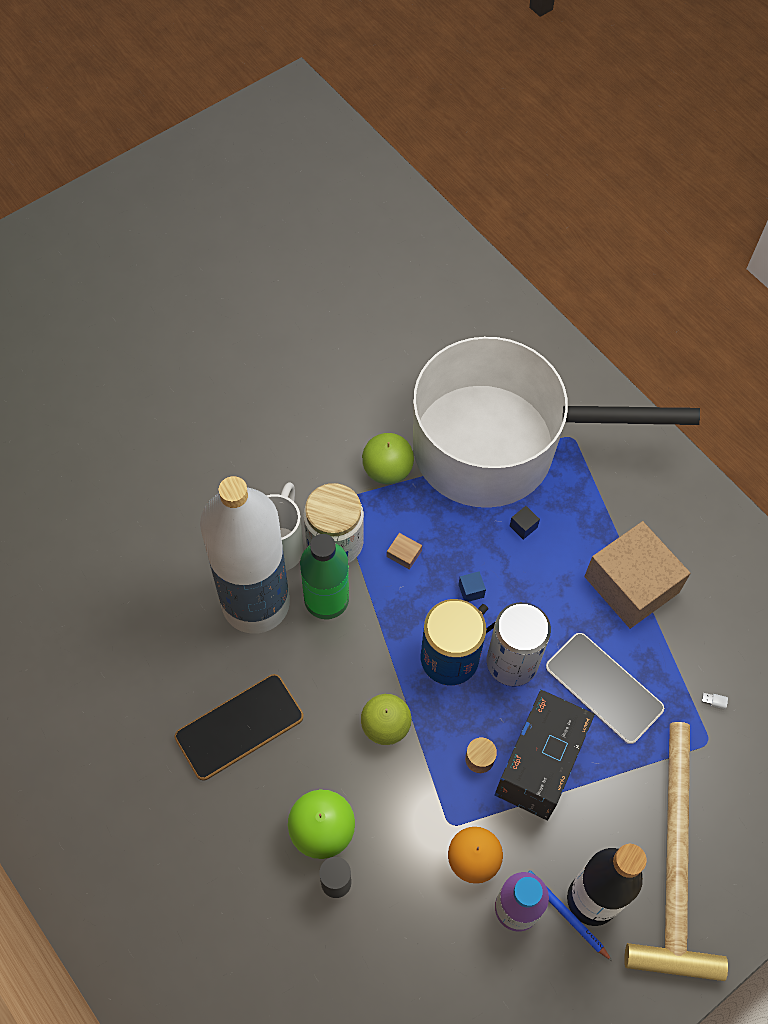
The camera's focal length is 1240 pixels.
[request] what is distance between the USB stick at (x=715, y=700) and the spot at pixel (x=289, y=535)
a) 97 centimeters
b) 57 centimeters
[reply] b
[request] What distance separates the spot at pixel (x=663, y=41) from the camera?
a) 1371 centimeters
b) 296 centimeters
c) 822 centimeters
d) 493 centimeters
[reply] b
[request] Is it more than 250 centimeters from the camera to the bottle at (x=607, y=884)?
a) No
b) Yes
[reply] a
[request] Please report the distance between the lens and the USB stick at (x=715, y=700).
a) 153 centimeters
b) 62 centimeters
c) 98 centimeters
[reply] a
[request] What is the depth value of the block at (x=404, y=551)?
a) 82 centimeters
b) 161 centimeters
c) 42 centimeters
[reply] b
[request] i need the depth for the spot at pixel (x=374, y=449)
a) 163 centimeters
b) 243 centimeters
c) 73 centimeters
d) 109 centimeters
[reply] a
